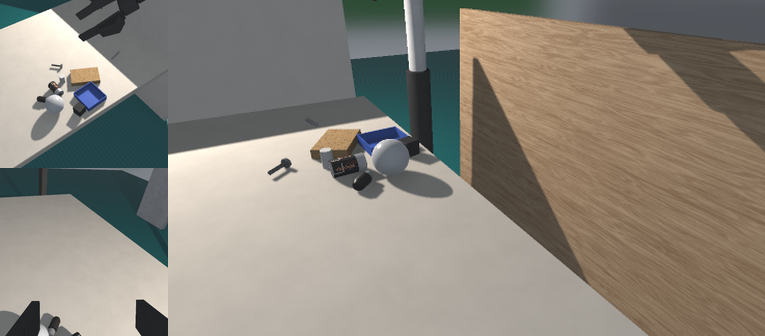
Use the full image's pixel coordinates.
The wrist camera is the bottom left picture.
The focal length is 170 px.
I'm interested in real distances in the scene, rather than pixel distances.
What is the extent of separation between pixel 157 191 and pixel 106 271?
2289 mm

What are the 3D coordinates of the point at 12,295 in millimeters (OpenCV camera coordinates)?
(-204, 123, 490)

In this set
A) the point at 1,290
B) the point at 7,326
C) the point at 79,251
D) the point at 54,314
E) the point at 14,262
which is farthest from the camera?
the point at 79,251

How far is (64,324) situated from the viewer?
0.447 m

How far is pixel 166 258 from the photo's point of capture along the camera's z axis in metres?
1.990

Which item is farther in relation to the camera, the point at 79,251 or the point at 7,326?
the point at 79,251

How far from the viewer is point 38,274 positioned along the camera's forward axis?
0.570 meters

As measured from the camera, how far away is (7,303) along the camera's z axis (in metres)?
0.465

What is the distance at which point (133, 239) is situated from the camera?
2.217m

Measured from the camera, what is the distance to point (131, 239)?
2.214m

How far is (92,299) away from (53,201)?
2.456ft

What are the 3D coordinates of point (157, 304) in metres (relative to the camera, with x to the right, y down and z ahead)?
(0.230, 0.166, 0.555)

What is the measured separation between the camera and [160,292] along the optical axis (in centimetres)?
60.1

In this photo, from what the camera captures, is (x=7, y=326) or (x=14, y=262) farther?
(x=14, y=262)

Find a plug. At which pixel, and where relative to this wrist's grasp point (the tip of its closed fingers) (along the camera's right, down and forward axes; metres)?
[53,325], offset (-0.075, 0.128, 0.278)

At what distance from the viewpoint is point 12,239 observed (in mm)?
698

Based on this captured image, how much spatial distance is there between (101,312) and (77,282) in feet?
0.416

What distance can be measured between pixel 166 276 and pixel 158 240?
1.766m
